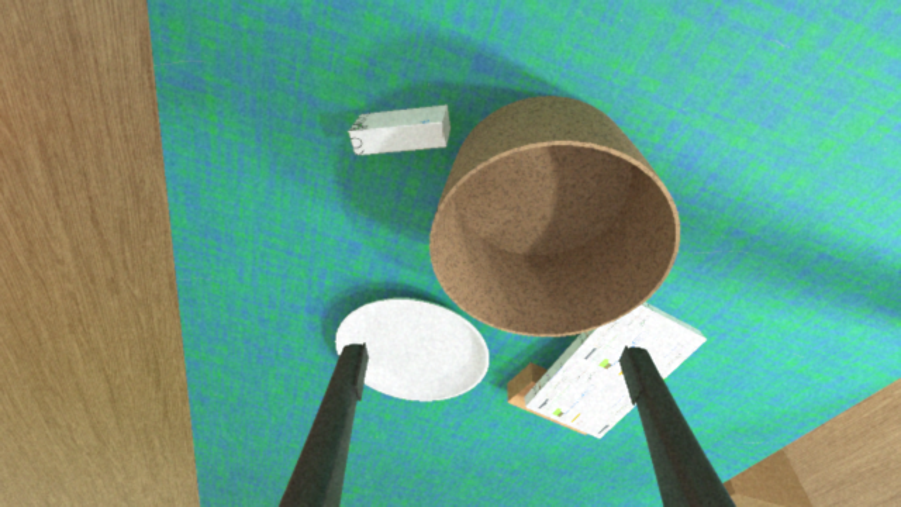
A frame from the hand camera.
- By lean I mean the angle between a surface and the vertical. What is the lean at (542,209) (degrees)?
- 90 degrees.
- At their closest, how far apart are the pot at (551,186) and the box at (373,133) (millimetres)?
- 11 mm.
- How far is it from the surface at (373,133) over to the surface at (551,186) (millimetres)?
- 140 mm.
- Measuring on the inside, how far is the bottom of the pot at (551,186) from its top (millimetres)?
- 86 mm.
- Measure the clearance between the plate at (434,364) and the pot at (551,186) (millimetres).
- 71 mm.
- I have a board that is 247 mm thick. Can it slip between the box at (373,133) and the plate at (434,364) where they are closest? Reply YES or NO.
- NO.
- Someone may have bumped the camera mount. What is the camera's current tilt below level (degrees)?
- 52 degrees.
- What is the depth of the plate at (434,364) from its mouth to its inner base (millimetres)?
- 16 mm.
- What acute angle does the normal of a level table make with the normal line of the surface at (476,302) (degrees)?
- 88 degrees.
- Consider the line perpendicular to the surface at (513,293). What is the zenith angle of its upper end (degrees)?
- 86 degrees.
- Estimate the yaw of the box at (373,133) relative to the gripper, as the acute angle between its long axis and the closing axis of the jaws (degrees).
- 8 degrees.
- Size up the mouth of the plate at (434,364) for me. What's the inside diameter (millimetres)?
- 155 mm.
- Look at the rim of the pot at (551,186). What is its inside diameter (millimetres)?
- 145 mm.
